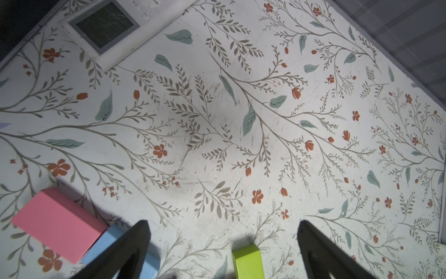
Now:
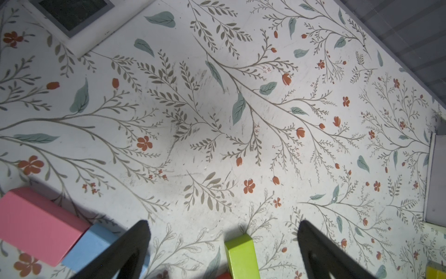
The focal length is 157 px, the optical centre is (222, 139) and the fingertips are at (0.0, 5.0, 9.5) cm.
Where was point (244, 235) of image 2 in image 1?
[251, 245]
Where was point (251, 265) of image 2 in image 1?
[257, 275]
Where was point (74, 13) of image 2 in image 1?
[105, 32]
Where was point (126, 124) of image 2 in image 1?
[144, 132]
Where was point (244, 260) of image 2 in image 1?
[250, 270]
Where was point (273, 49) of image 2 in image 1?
[284, 64]
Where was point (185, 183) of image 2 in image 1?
[196, 191]
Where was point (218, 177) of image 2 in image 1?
[228, 186]
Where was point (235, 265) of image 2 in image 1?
[242, 274]
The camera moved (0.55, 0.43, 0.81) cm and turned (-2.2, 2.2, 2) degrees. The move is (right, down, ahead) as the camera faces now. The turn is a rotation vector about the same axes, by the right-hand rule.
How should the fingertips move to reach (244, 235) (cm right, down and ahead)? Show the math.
Same point in image 1: (251, 245)
Lens distortion: small
With the camera's turn undone = (251, 245) rotated by (2.2, -2.2, -2) degrees = (248, 235)
Disparity in x = 248 - 244 = 4 px, too small to triangulate
Depth by eye ≈ 18.3 cm
Right of the camera ≈ 2.5 cm
Down from the camera ≈ 10.5 cm
From the fingertips = (right, down, depth) - fingertips = (2.5, 10.5, 18.3) - (0.0, 5.0, 9.5) = (2.5, 5.5, 8.8) cm
Would the fingertips close on that exact spot? no
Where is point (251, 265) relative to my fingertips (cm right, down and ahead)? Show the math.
Same point in image 1: (257, 275)
Lens distortion: small
With the camera's turn undone = (257, 275) rotated by (2.2, -2.2, -2) degrees = (254, 263)
Disparity in x = 254 - 251 = 3 px, too small to triangulate
Depth by eye ≈ 16.9 cm
Right of the camera ≈ 3.1 cm
Down from the camera ≈ 12.8 cm
From the fingertips = (right, down, depth) - fingertips = (3.1, 12.8, 16.9) - (0.0, 5.0, 9.5) = (3.1, 7.8, 7.4) cm
Would the fingertips close on that exact spot? no
